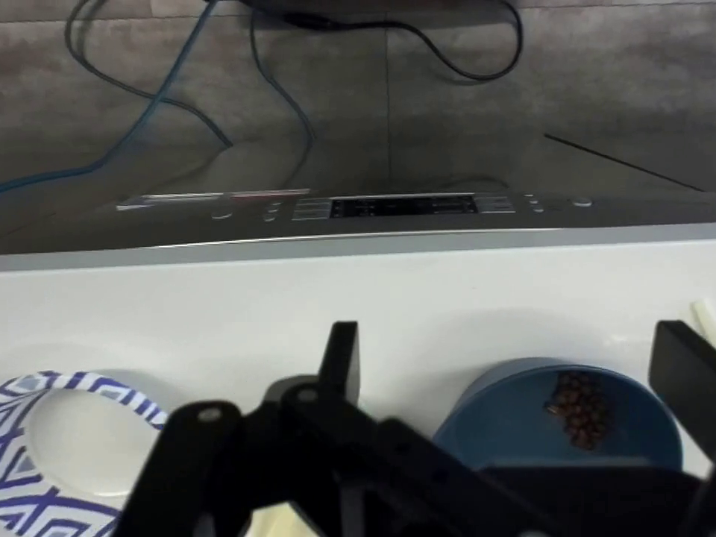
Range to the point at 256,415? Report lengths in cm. 12.0cm
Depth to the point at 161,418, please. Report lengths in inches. 14.9in
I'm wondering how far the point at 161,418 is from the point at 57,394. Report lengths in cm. 9.3cm
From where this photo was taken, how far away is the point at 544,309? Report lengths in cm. 37.9cm
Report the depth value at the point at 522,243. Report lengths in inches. 14.5in
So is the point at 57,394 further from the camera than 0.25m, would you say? yes
